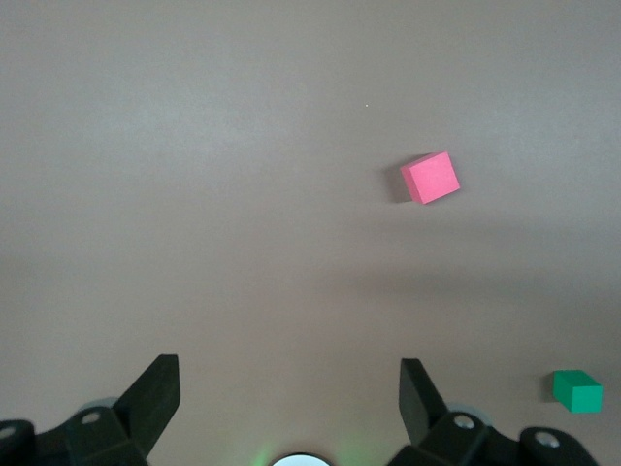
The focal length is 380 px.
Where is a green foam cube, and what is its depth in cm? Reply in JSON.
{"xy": [577, 390], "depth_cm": 62.3}
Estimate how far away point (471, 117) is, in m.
0.592
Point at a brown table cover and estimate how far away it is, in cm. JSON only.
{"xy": [244, 194], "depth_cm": 61.6}
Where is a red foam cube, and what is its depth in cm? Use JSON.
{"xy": [431, 178], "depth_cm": 55.5}
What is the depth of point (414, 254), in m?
0.633
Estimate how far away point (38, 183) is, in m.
0.615
